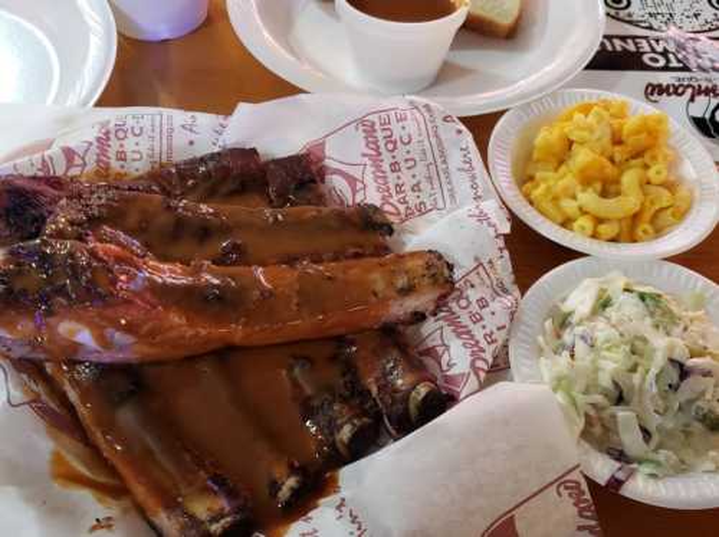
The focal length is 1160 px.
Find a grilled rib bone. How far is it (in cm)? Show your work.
Location: (220, 229)
Edges: (48, 220), (384, 238)
Apparent span = √((384 − 48)² + (238 − 220)²) = 336 px
Physical span ≈ 14.5 cm
Distance = focal length × physical span ÷ apparent span = 1160 × 14.5 ÷ 336 = 50.1 cm
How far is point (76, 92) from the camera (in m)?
0.58
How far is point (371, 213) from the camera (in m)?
0.52
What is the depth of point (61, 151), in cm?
52.9
